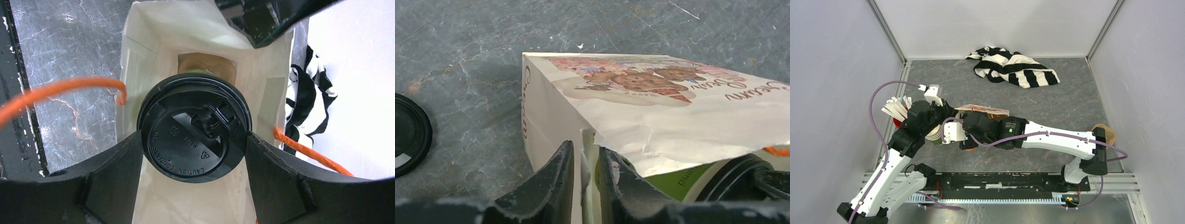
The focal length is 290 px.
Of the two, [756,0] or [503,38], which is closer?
[503,38]

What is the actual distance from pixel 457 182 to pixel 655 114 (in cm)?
27.3

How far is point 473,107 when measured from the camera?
36.2cm

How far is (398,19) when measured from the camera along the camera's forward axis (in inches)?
14.09

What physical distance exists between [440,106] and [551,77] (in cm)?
19.6

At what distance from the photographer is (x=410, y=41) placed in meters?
0.356

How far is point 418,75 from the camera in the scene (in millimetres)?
349

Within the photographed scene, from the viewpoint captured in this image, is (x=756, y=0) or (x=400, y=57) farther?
(x=756, y=0)

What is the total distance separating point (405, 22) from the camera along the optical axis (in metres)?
0.360

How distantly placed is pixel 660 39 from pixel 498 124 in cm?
30.4

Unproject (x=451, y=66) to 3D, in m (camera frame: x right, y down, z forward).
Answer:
(-0.182, -0.058, 0.365)

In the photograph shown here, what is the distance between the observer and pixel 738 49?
21.94 inches

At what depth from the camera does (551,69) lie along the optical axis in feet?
0.820

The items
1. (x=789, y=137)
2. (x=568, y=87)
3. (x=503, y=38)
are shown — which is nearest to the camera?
(x=789, y=137)

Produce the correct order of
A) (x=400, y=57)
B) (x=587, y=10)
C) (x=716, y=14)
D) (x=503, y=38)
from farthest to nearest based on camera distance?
(x=716, y=14)
(x=587, y=10)
(x=503, y=38)
(x=400, y=57)

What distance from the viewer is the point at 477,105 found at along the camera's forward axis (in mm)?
364

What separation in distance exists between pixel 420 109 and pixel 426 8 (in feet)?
0.489

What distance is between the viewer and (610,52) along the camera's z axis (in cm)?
45.4

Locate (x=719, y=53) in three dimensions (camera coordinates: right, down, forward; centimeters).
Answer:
(23.6, -11.0, 53.5)

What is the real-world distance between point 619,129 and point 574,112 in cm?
3.8

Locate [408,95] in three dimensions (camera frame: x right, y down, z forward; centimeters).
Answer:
(-22.2, -2.0, 34.0)

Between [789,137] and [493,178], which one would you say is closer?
[789,137]

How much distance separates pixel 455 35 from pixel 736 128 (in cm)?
36.1
